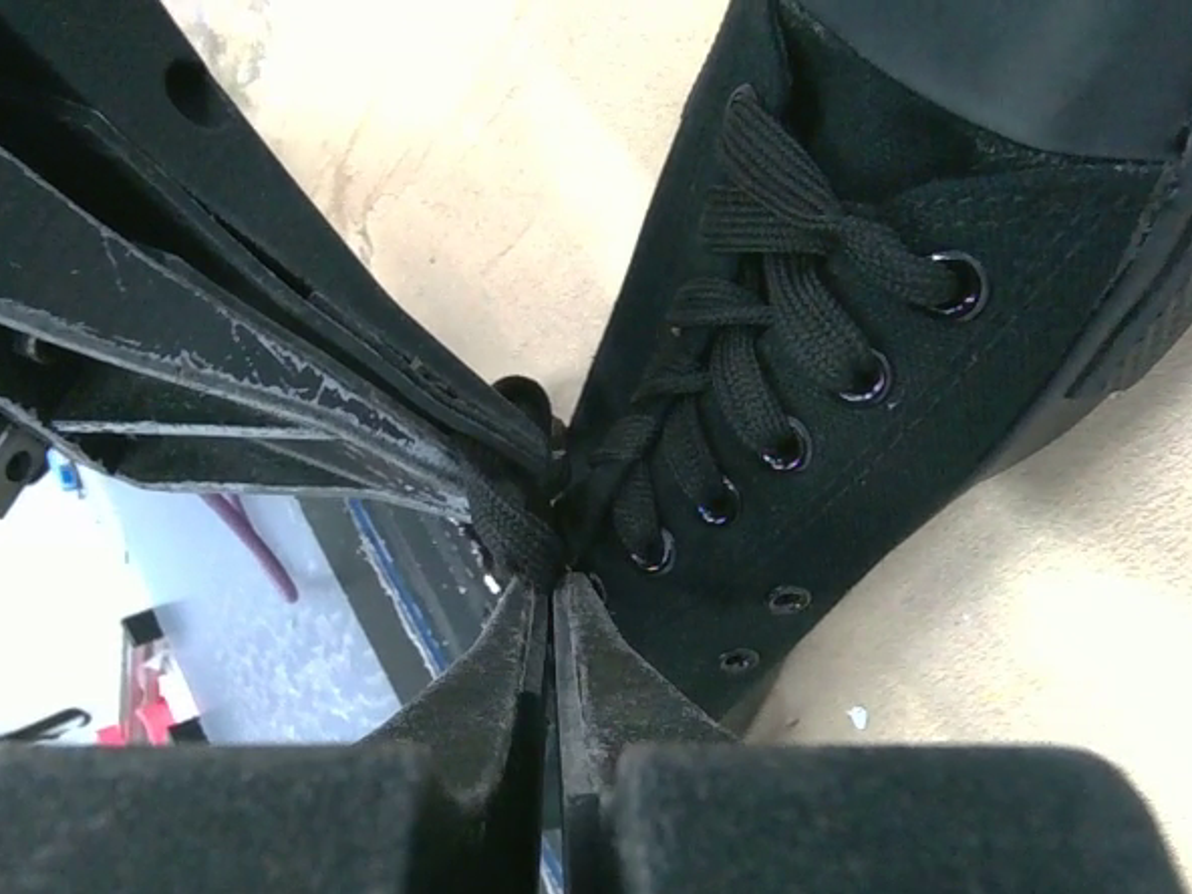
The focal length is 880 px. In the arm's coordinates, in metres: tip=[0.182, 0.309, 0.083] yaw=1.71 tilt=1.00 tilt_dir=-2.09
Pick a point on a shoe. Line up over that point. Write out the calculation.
Shoe: at (973, 186)
Going straight down, the gripper lands at: (624, 560)
Error right in the picture ≈ 0.049 m
Error up in the picture ≈ 0.065 m
Picture right, in the arm's axes = (cos(yaw), sin(yaw)) = (cos(1.71), sin(1.71)) = (-0.139, 0.990)
Picture up, in the arm's axes = (-sin(yaw), cos(yaw)) = (-0.990, -0.139)
Move = error right * picture right + error up * picture up = 0.049 * (-0.139, 0.990) + 0.065 * (-0.990, -0.139) = (-0.071, 0.039) m
Target = tip + move = (0.182, 0.309) + (-0.071, 0.039) = (0.111, 0.348) m
Distance to move = sqrt((-0.071)^2 + 0.039^2) = 0.081 m
Lined up before moving (within 0.02 m)? 0.081 >= 0.02, so no
